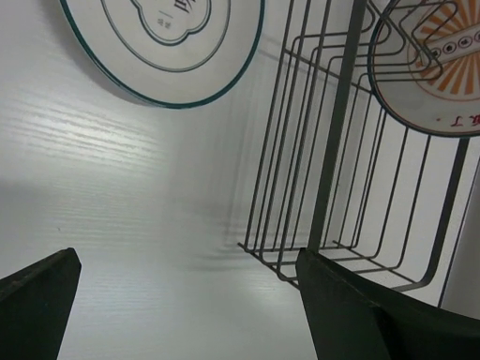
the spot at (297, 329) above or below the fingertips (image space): below
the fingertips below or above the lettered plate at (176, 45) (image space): below
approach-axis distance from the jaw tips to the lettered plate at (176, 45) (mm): 203
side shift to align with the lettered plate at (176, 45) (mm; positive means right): -12
